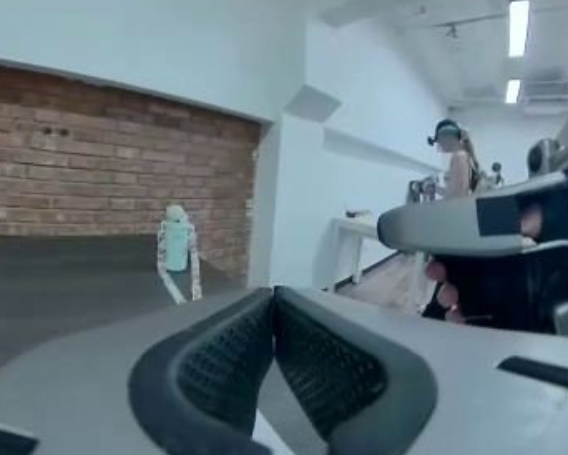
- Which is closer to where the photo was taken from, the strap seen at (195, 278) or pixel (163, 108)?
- the strap seen at (195, 278)
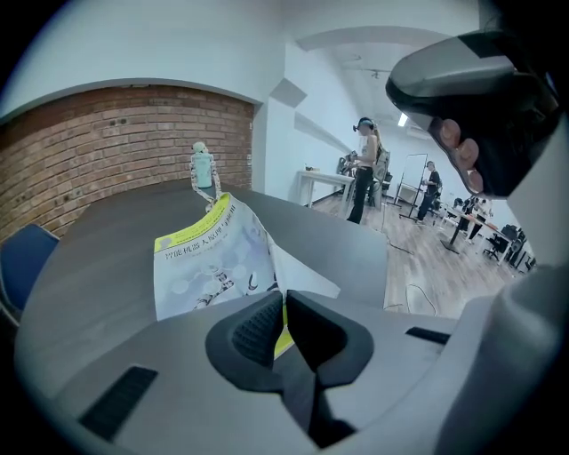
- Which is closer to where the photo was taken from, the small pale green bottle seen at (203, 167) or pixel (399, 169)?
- the small pale green bottle seen at (203, 167)
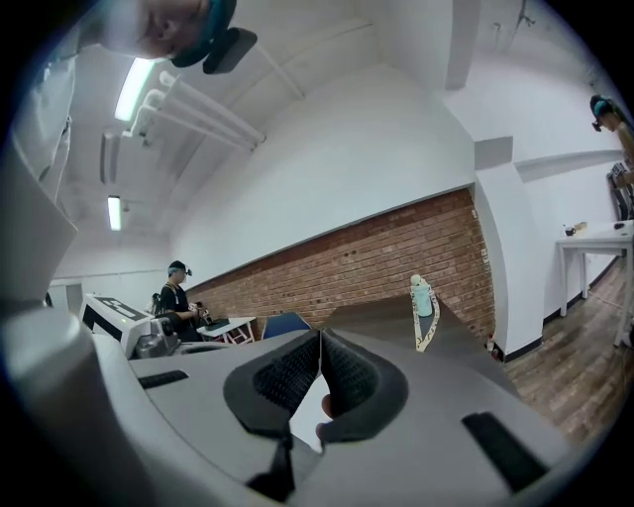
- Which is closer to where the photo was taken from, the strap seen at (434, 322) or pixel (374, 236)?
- the strap seen at (434, 322)
